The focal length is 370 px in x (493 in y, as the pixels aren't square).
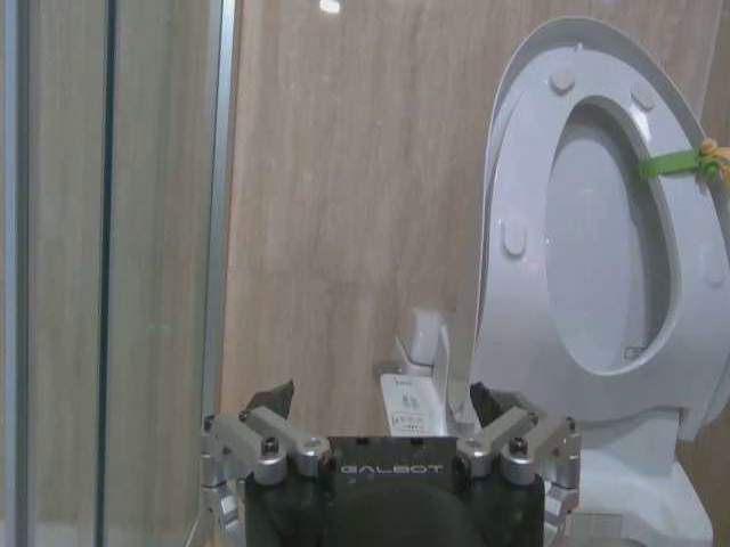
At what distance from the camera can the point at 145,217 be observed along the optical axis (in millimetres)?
500

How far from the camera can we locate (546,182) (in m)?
0.509

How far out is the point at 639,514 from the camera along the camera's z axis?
0.451 m

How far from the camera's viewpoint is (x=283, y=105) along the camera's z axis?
2.505ft

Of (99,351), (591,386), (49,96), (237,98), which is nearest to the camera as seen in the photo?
(49,96)

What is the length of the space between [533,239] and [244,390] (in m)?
0.598

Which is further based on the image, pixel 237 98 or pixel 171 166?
pixel 237 98

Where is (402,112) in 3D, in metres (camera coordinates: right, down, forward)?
(0.073, -0.270, 0.801)

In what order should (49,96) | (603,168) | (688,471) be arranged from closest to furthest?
1. (49,96)
2. (603,168)
3. (688,471)

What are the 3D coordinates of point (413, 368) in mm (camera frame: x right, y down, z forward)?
(79, 117, 648)

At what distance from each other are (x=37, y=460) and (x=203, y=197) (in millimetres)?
424

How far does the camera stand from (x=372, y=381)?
82.6 centimetres

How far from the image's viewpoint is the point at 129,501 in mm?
549

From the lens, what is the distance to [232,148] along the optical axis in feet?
2.445

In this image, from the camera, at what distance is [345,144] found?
787 mm

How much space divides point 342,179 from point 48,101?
51.5 centimetres

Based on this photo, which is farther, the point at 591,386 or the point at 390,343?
the point at 390,343

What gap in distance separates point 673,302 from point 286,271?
0.654 meters

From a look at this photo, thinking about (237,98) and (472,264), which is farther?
(237,98)

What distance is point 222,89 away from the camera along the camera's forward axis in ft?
2.324

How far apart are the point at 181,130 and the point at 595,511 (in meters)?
0.712

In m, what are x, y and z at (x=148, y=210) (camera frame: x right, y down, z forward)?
(-0.299, -0.070, 0.506)

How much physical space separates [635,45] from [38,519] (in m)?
0.889
